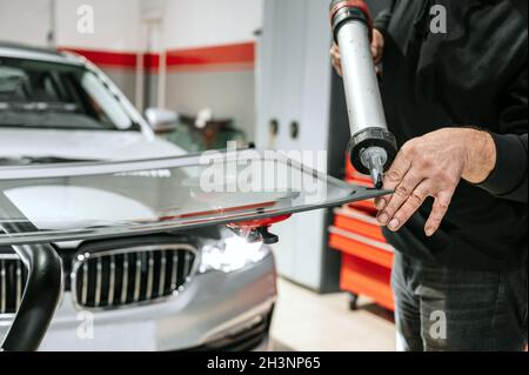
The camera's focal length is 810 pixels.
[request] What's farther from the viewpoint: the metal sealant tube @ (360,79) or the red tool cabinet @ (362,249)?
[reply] red tool cabinet
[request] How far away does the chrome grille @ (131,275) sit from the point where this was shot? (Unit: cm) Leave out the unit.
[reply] 251.8
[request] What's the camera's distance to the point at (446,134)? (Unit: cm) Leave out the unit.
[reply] 164.7
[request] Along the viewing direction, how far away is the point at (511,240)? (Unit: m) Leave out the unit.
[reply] 1.995
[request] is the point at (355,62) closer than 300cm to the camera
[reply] Yes.
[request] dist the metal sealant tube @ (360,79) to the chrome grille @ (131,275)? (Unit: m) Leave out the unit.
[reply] 1.198
